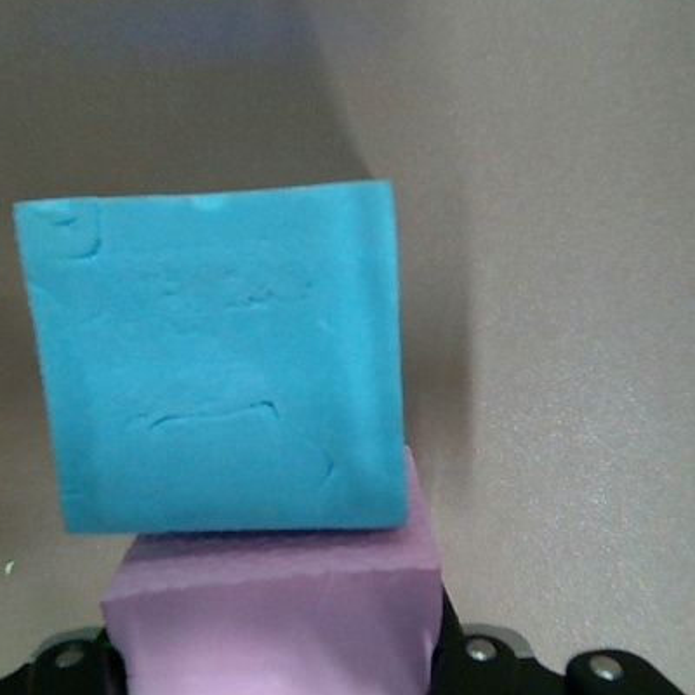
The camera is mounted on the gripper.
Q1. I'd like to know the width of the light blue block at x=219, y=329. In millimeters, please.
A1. 60 millimeters

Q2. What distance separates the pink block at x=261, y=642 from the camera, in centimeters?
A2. 11.7 centimeters

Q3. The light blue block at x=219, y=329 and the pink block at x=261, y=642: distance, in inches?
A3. 2.2 inches

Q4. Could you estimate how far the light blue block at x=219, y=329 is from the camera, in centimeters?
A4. 11.0 centimeters

